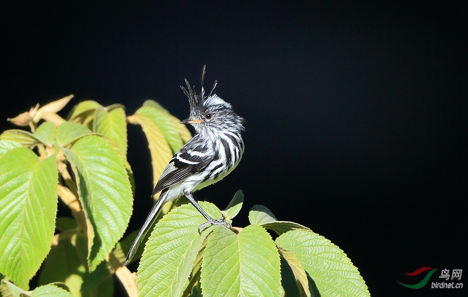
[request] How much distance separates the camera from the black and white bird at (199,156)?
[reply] 436 millimeters
